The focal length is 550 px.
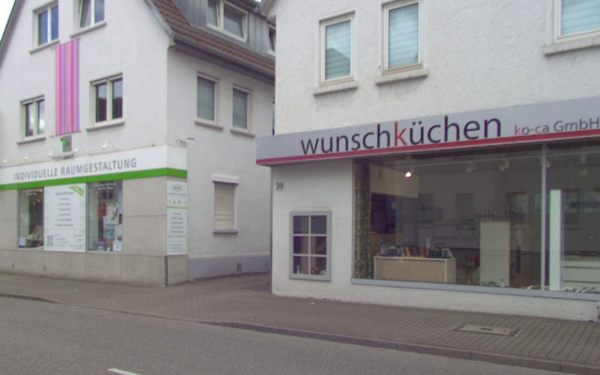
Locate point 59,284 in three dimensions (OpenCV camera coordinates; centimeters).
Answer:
(-712, 278, 1537)

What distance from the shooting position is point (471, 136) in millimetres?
10128

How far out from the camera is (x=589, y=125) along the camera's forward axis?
361 inches

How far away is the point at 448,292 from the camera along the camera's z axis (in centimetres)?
1057

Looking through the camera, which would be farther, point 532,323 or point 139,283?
point 139,283

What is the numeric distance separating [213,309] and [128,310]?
6.06 ft

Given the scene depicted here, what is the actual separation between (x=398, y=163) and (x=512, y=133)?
3.28m

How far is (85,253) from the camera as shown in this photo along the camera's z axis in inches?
645

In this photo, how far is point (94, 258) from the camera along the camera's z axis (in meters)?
16.1

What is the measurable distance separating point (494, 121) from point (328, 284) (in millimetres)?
4533

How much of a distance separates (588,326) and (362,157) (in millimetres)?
5000

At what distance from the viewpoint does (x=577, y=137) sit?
9.70 m

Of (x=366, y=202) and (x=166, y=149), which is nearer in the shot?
(x=366, y=202)

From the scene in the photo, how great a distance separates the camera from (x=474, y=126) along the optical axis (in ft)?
32.7

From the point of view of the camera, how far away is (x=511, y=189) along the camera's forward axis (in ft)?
49.4

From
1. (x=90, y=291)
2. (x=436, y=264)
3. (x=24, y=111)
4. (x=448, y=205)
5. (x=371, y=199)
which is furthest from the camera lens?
(x=24, y=111)

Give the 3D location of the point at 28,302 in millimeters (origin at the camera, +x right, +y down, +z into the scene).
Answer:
(-6424, 2643, 12154)

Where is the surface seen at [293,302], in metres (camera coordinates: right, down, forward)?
(-0.14, 2.37, 11.48)

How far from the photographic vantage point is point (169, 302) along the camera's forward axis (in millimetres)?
11819

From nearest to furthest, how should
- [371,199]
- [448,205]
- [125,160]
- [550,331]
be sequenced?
[550,331] → [371,199] → [448,205] → [125,160]

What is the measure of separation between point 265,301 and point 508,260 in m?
5.35

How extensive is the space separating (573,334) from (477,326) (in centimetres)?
127

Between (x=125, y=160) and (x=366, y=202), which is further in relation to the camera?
(x=125, y=160)
